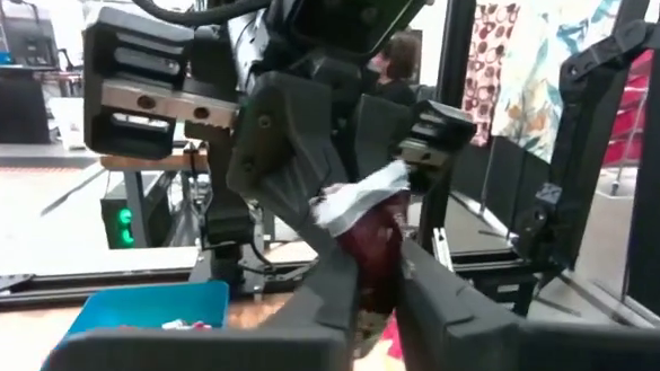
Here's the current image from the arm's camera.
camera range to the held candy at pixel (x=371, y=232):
9 cm
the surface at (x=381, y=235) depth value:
9 cm
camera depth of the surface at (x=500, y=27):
310 cm
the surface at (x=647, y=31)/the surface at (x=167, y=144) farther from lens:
the surface at (x=647, y=31)
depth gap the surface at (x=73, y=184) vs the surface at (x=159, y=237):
155 cm
